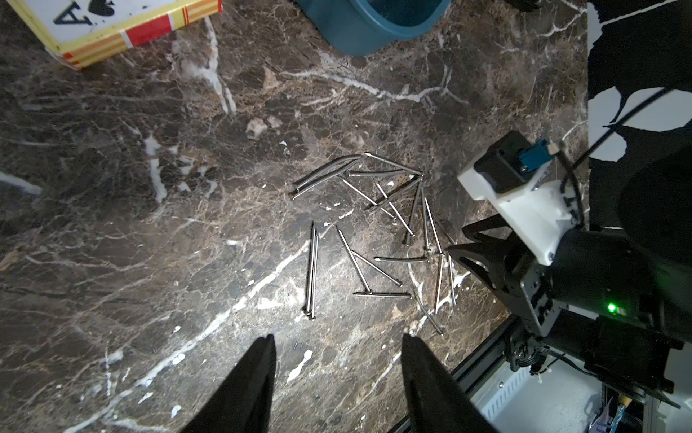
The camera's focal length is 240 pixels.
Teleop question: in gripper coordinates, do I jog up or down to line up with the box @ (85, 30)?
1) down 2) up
2) up
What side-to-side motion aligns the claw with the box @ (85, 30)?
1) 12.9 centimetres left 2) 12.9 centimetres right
1) 12.9 centimetres left
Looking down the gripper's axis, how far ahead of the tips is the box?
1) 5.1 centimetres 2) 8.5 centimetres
2) 8.5 centimetres
